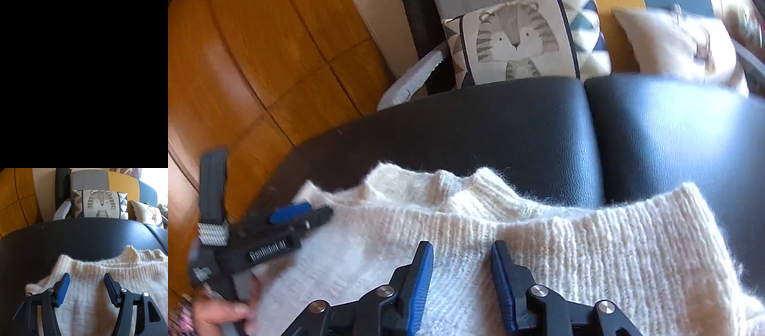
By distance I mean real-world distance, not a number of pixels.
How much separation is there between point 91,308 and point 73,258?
10.8cm

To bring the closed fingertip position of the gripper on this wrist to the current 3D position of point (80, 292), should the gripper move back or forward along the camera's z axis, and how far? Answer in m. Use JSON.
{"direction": "back", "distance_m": 0.022}

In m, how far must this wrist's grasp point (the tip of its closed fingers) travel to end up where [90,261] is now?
0.041

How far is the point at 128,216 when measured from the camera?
63.0 centimetres

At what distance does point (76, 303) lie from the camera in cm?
9.7

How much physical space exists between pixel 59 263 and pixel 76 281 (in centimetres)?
4.7

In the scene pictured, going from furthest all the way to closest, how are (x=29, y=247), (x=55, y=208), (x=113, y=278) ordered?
1. (x=55, y=208)
2. (x=29, y=247)
3. (x=113, y=278)

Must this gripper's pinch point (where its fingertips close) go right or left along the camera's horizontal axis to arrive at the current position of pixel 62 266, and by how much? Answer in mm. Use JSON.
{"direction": "left", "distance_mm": 42}

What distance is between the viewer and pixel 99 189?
0.570 m

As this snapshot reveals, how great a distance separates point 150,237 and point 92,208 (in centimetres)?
50.5

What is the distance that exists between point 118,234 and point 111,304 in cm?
19.8

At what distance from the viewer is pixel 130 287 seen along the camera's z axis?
0.338 ft

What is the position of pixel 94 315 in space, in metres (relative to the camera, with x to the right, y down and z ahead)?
(0.013, 0.088, 0.083)

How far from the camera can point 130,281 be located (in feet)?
0.361

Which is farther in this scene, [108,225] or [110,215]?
[110,215]

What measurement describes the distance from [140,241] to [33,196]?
3.889 ft

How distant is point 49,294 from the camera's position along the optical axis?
6.7cm

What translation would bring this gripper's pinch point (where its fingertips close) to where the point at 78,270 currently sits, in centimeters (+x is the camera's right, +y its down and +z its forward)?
(-1.2, -0.7, 0.1)

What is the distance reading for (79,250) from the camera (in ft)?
0.610

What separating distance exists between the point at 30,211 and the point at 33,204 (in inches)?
4.16

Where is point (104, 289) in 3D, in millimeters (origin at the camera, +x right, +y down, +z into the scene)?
(31, 56, 107)

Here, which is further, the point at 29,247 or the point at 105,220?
the point at 105,220

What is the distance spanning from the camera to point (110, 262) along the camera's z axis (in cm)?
14.5

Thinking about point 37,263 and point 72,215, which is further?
point 72,215

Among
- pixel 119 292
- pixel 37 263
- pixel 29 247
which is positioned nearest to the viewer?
pixel 119 292

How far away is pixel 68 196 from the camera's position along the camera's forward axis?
0.681m

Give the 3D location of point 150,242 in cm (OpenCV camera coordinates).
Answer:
(22.5, -3.5, 19.8)
